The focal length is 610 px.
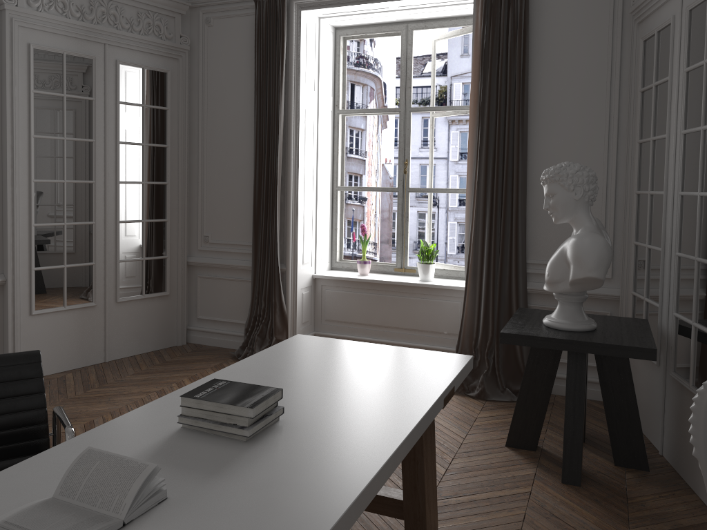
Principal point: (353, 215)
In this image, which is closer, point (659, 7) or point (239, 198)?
point (659, 7)

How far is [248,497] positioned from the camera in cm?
148

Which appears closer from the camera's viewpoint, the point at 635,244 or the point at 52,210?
the point at 635,244

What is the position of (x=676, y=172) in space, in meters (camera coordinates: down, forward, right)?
(-0.24, 3.40, 1.80)

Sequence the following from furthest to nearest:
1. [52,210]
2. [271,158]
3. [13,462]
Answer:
1. [271,158]
2. [52,210]
3. [13,462]

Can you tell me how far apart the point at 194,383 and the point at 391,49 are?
696 centimetres

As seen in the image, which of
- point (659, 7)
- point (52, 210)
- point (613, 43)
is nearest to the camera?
point (659, 7)

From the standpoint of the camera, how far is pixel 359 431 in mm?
1896

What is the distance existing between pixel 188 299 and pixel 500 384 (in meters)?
2.99

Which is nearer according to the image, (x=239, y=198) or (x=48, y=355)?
(x=48, y=355)

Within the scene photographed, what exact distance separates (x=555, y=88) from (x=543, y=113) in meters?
0.19

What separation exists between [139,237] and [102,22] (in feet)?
5.89

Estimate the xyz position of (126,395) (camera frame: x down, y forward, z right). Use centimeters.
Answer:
(127, 431, -160)

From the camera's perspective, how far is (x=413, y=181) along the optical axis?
854 centimetres

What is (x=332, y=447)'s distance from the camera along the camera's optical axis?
1.78 metres

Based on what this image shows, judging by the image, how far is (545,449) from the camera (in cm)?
355

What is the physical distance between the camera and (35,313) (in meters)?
4.62

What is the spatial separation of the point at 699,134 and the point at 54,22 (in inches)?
174

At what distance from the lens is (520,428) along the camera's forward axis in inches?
140

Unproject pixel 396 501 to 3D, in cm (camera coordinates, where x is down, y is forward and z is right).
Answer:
(119, 253, 18)

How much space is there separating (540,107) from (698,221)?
1673 mm

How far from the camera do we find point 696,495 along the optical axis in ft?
10.0

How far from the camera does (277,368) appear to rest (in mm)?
2525
